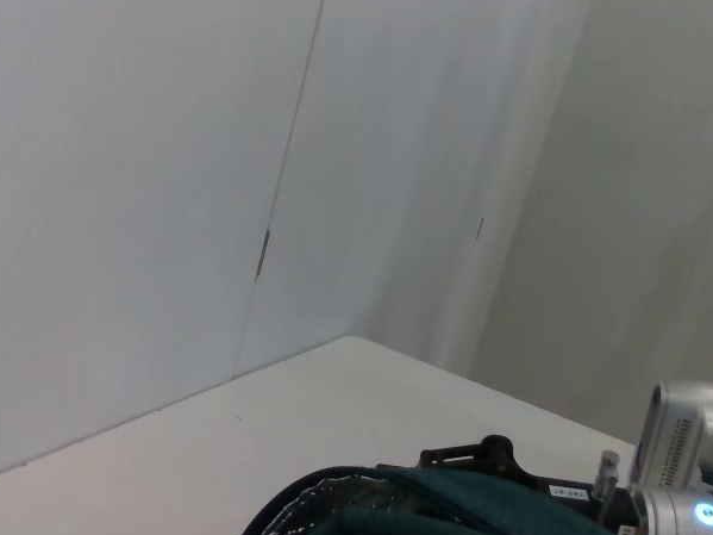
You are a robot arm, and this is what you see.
Camera-to-point (33,240) range? Reply in plain English.
Answer:
Point (33,240) sits 406 millimetres from the camera.
Which would the camera see as farther away: point (564,340) or point (29,223)? Reply in plain English.
Answer:
For point (564,340) versus point (29,223), the deeper object is point (564,340).
What's the distance to point (325,48) from the camera position? Reply in plain English.
Answer:
The scene depth at point (325,48) is 619 millimetres.
Less than 4000 millimetres between the lens and point (627,122)? (yes/no)
Answer:
Yes.
Quick check: how far is point (325,48) from point (150,441)? Reply in plain English.
Answer:
Taking depth into account, point (325,48) and point (150,441) are 350 millimetres apart.
I want to know how far point (29,223) is from point (33,240). Reply in plain English.
Answer:
In the real scene, point (29,223) and point (33,240) are separated by 11 millimetres, point to point.
